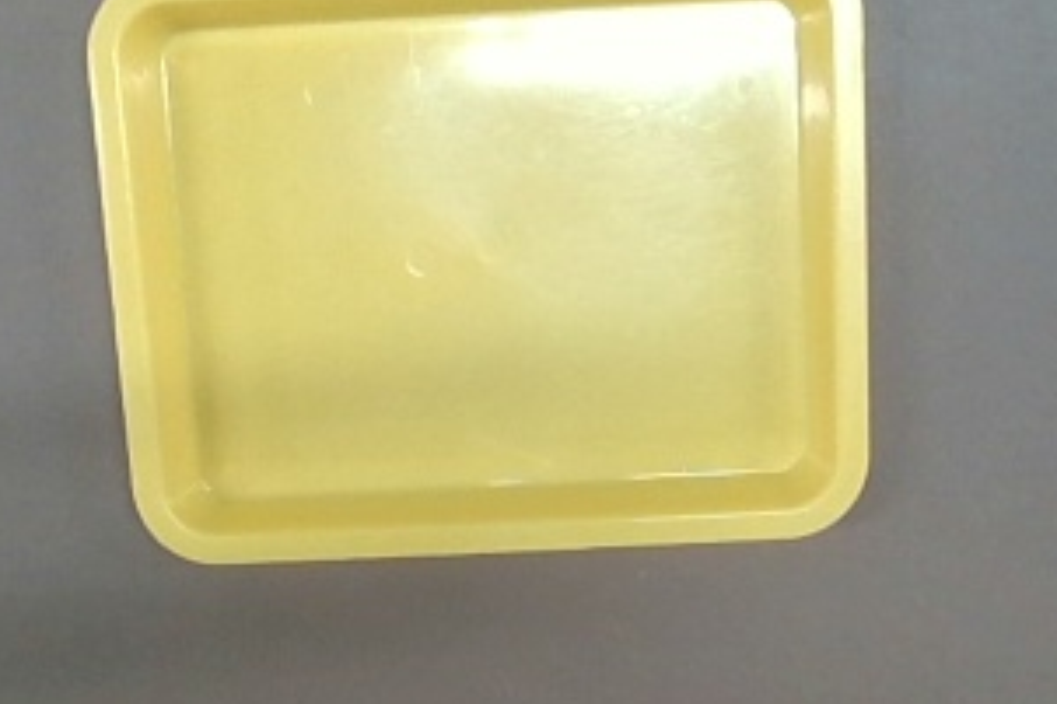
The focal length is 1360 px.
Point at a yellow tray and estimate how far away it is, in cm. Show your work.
Location: (484, 253)
Endpoints: (109, 270), (864, 231)
Apparent size = sqrt((864 - 109)^2 + (270 - 231)^2) = 756 px
True size ≈ 33.3 cm
Distance from the camera = focal length * true size / apparent size = 1360 * 33.3 / 756 = 59.9 cm
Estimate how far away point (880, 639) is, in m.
0.641
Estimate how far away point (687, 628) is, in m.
0.643
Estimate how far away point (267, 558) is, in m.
0.617
